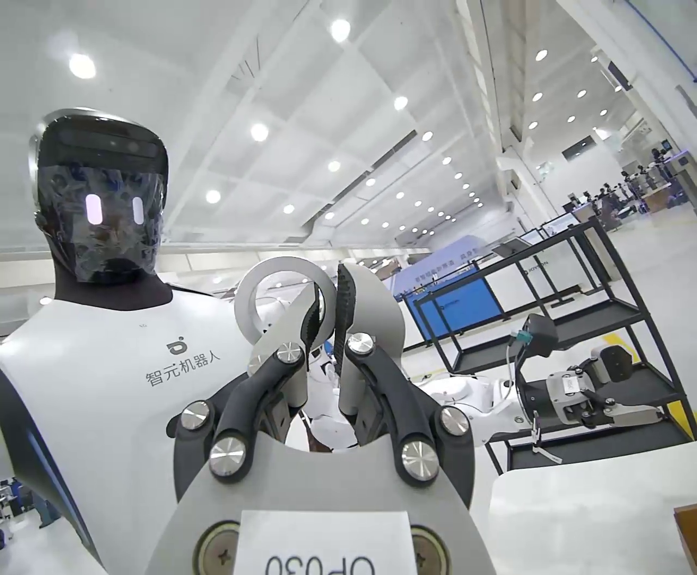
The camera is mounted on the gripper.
> Estimate the distance between the camera and the surface at x=283, y=135.
A: 3.48 meters B: 7.33 meters C: 1.65 meters
A
> Looking at this photo, what's the depth of the surface at x=214, y=27?
A: 3.97 meters B: 2.20 meters C: 1.22 meters D: 0.68 meters
B
> Checking: how far is the surface at x=144, y=335 from my camera right now?
A: 0.14 meters B: 0.07 meters C: 0.04 meters D: 0.28 meters
D
> I wonder if the surface at x=189, y=186 is further away from the camera than the surface at x=374, y=250.
A: Yes B: No
B
> Is the surface at x=260, y=44 less than 2 meters away from where the picture was taken?
A: Yes B: No
B
